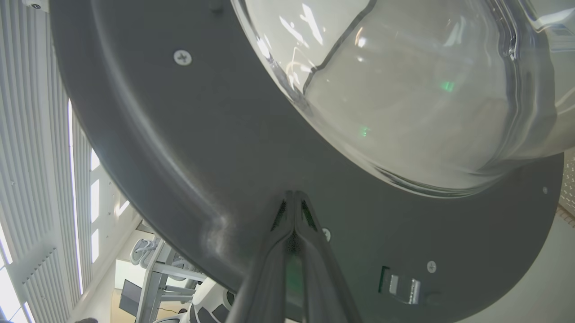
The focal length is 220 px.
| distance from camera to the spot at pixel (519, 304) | 34.9 cm |
